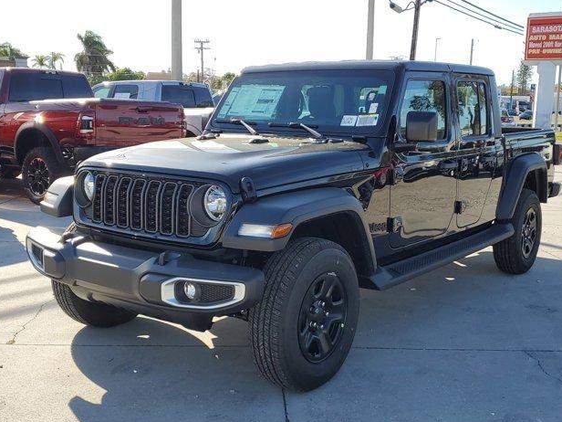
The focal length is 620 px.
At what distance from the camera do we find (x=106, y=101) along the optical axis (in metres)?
8.47

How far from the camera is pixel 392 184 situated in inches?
165

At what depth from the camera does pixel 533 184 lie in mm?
6251

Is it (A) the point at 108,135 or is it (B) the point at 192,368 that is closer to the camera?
(B) the point at 192,368

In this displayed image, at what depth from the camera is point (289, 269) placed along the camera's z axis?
322 cm

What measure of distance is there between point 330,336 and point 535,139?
365cm

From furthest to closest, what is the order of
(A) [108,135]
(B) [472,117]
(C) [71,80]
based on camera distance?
(C) [71,80] → (A) [108,135] → (B) [472,117]

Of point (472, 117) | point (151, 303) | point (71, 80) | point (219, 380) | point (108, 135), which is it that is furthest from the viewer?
point (71, 80)

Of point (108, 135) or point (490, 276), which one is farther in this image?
point (108, 135)

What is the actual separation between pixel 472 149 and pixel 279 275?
2.59m

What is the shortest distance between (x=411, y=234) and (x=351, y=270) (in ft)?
3.42

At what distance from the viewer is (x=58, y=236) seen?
364 cm

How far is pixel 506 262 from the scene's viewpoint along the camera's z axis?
233 inches

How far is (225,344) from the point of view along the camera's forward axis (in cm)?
419

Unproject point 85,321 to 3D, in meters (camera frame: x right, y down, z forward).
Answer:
(-1.34, 0.76, 4.27)

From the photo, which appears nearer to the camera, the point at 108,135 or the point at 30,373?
the point at 30,373

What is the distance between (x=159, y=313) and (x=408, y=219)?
6.51 feet

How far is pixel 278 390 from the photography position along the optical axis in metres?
3.56

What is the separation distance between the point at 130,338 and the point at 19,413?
1.10 meters

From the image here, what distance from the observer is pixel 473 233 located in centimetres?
548

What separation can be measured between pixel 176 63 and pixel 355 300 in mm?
16605

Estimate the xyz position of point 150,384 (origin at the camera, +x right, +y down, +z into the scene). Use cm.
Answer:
(-76, 100, 362)

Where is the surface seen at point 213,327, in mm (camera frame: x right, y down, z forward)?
(-486, 844, 4519)
